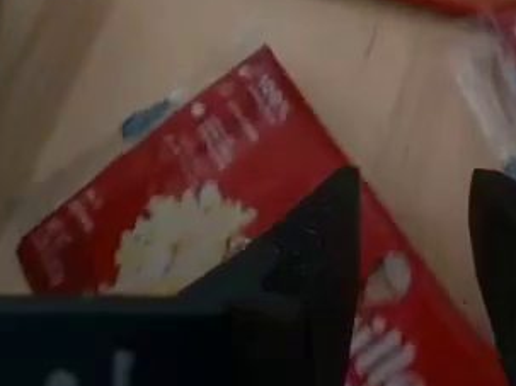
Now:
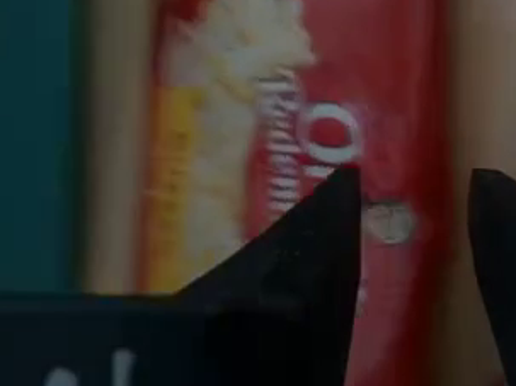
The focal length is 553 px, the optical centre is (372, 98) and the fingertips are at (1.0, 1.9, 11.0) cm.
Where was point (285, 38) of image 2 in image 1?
[220, 218]
